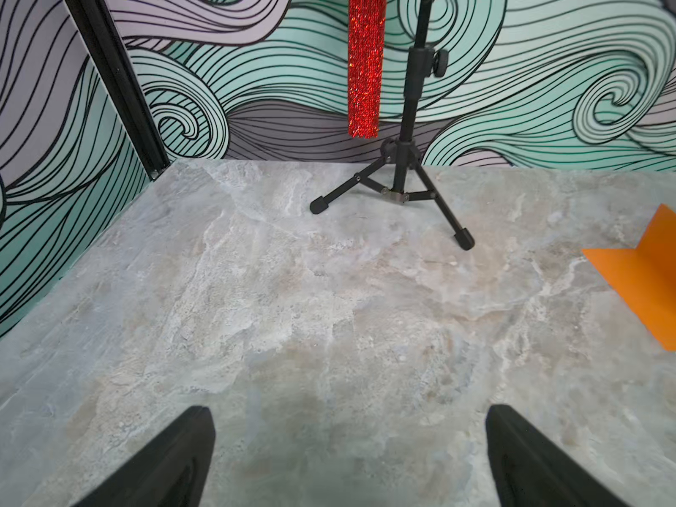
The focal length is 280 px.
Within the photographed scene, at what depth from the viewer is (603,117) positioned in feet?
1.426

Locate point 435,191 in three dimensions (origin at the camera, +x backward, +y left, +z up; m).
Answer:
(-0.339, -0.118, 0.069)

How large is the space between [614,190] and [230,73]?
0.590m

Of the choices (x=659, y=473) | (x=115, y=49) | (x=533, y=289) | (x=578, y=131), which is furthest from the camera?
(x=578, y=131)

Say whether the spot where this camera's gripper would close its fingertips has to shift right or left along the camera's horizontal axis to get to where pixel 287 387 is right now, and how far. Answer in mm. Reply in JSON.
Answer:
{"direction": "left", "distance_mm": 42}

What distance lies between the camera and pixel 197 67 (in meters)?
0.433

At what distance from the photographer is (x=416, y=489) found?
0.169 metres

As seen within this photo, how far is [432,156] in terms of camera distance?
48.8 cm

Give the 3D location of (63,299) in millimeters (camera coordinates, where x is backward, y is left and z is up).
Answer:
(-293, 274, -43)

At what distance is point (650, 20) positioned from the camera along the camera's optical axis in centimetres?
36.4

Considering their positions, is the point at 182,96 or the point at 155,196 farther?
the point at 182,96

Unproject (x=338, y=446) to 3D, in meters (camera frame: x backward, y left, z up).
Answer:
(-0.189, -0.001, -0.121)

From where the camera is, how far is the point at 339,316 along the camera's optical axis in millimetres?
264

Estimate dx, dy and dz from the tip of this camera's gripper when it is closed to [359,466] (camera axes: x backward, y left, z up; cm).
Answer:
(-8.5, -1.1, -7.6)

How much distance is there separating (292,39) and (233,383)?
16.53 inches

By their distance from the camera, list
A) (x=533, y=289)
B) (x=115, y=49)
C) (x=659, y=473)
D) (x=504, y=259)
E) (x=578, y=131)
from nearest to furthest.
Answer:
1. (x=659, y=473)
2. (x=533, y=289)
3. (x=504, y=259)
4. (x=115, y=49)
5. (x=578, y=131)

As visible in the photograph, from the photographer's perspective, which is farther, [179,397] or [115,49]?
[115,49]

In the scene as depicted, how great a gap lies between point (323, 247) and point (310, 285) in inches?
2.27

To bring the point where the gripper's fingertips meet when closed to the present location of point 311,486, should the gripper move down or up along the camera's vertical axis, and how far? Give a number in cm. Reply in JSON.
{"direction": "down", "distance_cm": 8.1}

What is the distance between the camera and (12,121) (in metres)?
0.285

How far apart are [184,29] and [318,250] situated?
1.150 feet

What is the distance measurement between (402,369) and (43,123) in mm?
428

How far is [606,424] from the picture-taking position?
184mm

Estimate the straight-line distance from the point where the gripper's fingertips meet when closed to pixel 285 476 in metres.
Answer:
0.122

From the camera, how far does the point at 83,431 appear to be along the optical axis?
204mm

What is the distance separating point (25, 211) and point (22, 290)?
0.075 m

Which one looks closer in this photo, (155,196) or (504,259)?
(504,259)
